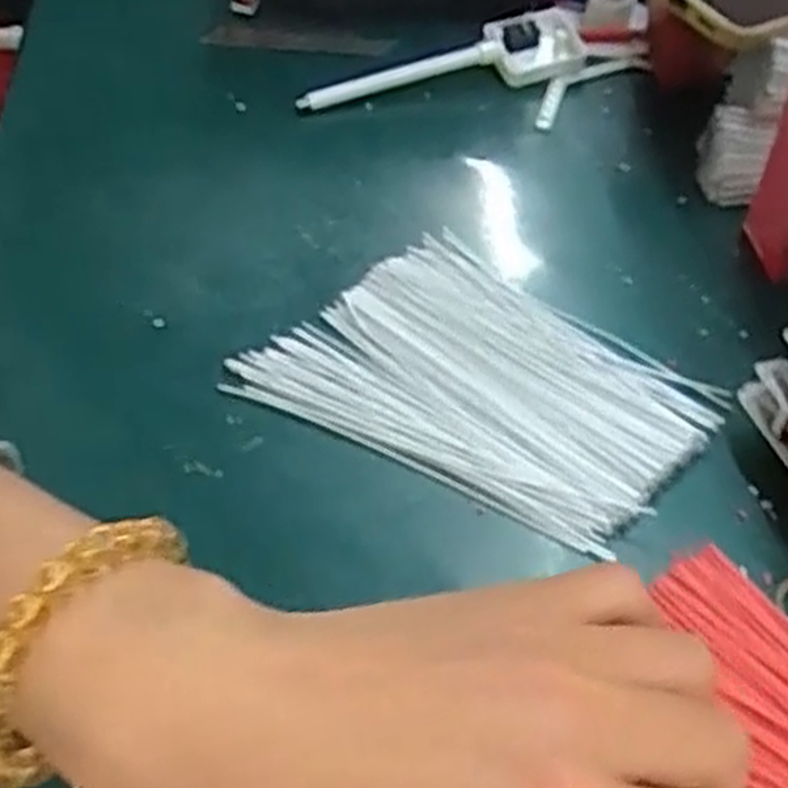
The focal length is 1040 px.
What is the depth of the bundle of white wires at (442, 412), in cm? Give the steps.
Edges: (220, 384), (727, 406)
True span ≈ 18.6 cm
Span in pixels = sqrt((727 - 220)^2 + (406 - 384)^2) = 507 px
Depth = focal length * true span / span in pixels = 1040 * 18.6 / 507 = 38.2 cm
